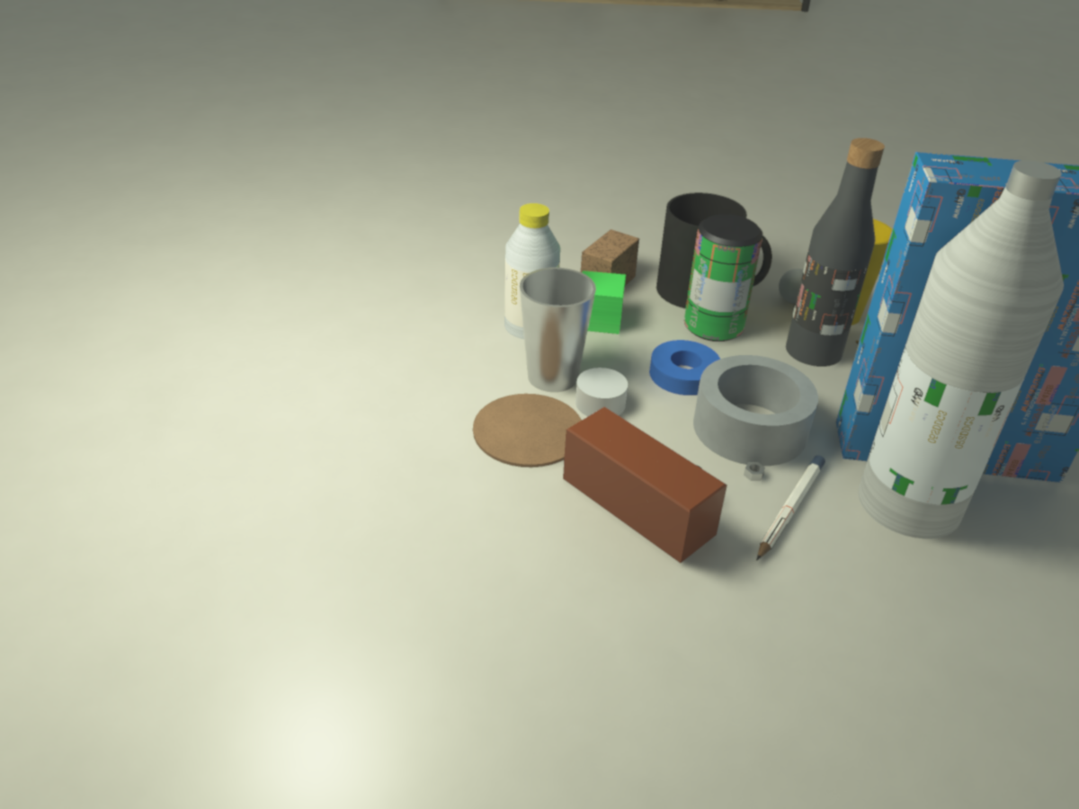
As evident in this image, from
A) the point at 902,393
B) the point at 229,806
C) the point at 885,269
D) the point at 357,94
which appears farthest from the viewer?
the point at 357,94

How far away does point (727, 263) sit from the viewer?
0.951 metres

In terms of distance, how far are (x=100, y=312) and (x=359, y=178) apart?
0.422 m

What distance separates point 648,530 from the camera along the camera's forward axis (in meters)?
0.770

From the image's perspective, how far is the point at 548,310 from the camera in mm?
863

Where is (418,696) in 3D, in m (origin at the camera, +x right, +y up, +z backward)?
(-0.084, -0.203, -0.653)

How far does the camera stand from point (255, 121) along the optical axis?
57.00 inches

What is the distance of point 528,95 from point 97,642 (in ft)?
3.845

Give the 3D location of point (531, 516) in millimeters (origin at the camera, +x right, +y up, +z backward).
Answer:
(-6, -95, -796)

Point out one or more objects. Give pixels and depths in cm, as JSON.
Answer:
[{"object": "block", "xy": [607, 302], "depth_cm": 99.6}, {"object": "cup", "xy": [555, 325], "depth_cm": 87.4}]

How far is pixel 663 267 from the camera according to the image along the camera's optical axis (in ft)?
3.486

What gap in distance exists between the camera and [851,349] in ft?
3.321

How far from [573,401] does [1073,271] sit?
439 mm

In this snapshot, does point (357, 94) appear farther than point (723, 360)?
Yes

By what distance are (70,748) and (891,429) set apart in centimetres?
64.3

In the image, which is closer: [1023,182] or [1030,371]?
[1023,182]

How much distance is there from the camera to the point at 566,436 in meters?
0.800

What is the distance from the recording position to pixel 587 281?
0.902 metres
